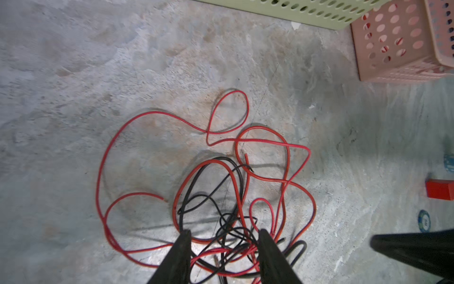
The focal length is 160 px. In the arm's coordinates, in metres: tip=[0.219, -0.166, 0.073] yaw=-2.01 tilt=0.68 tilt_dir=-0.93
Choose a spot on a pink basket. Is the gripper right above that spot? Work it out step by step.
Pink basket: at (404, 33)
Spot straight below the gripper: (199, 208)
Gap right in the picture ≈ 0.257 m
Gap up in the picture ≈ 0.201 m
Picture right, in the arm's axes = (cos(yaw), sin(yaw)) = (cos(-2.01), sin(-2.01)) = (-0.425, -0.905)
Picture up, in the arm's axes = (-sin(yaw), cos(yaw)) = (0.905, -0.425)
Move = gap right · picture right + gap up · picture up = 0.257 · (-0.425, -0.905) + 0.201 · (0.905, -0.425) = (0.073, -0.318) m
New position = tip + move = (0.219, -0.166) + (0.073, -0.318) = (0.292, -0.484) m
Distance to move = √(0.073² + (-0.318)²) = 0.326 m
Lined up (within 0.02 m)? 0.326 ≥ 0.02, so no
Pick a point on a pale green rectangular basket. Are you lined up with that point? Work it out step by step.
Pale green rectangular basket: at (330, 14)
Spot straight below the gripper: (199, 208)
Gap right in the picture ≈ 0.164 m
Gap up in the picture ≈ 0.226 m
Picture right, in the arm's axes = (cos(yaw), sin(yaw)) = (cos(-2.01), sin(-2.01)) = (-0.425, -0.905)
Picture up, in the arm's axes = (-sin(yaw), cos(yaw)) = (0.905, -0.425)
Move = gap right · picture right + gap up · picture up = 0.164 · (-0.425, -0.905) + 0.226 · (0.905, -0.425) = (0.135, -0.244) m
New position = tip + move = (0.219, -0.166) + (0.135, -0.244) = (0.354, -0.410) m
Distance to move = √(0.135² + (-0.244)²) = 0.279 m
Lined up (within 0.02 m)? 0.279 ≥ 0.02, so no
